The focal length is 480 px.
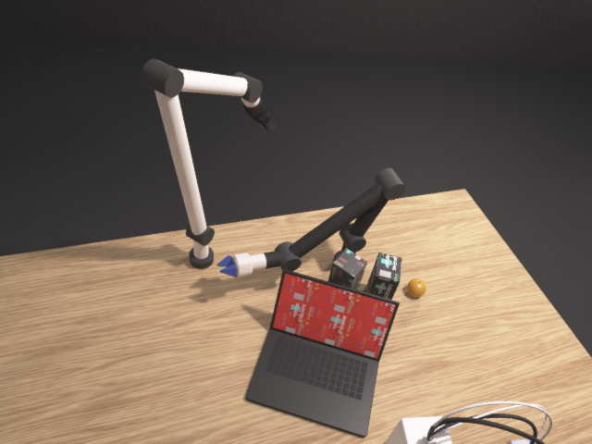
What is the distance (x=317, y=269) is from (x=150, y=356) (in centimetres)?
57.5

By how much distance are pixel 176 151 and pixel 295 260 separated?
1.554ft

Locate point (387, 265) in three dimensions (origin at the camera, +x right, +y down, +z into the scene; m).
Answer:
(0.265, 0.125, 1.404)

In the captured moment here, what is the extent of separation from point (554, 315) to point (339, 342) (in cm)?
73.2

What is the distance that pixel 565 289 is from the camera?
255.4 cm

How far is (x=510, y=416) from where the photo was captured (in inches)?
43.41

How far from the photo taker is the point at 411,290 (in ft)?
4.970

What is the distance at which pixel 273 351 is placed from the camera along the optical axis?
1.346 metres

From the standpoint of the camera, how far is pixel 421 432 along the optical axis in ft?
3.582

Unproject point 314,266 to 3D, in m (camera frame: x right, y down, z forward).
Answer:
(0.059, 0.147, 1.580)

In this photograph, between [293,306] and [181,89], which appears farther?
[293,306]

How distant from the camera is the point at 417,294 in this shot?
151.0 cm

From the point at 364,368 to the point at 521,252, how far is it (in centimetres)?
174.1

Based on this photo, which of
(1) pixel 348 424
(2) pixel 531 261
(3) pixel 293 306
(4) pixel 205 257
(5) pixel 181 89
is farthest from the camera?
(2) pixel 531 261

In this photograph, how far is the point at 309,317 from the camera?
1.352m

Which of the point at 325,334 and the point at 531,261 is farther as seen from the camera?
the point at 531,261

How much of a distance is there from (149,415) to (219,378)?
194mm

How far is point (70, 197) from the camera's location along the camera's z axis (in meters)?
2.611

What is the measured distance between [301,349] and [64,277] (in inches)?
29.14

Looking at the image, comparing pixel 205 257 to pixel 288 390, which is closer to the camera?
pixel 288 390

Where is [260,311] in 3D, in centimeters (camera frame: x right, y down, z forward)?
(-10.6, 26.6, 144.4)

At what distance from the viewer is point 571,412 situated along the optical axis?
133.4cm

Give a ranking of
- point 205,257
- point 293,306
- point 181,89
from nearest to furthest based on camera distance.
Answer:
point 181,89 < point 293,306 < point 205,257
